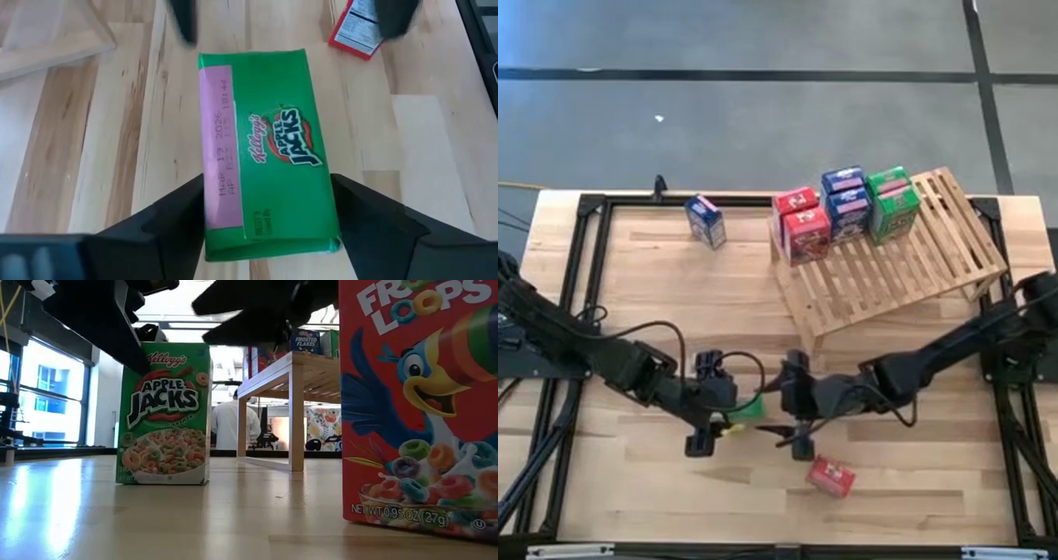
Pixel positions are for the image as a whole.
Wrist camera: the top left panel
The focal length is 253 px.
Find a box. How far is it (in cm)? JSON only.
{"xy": [267, 155], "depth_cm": 8.2}
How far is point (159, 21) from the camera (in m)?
0.24
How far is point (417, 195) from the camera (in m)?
0.20
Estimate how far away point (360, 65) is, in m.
0.23
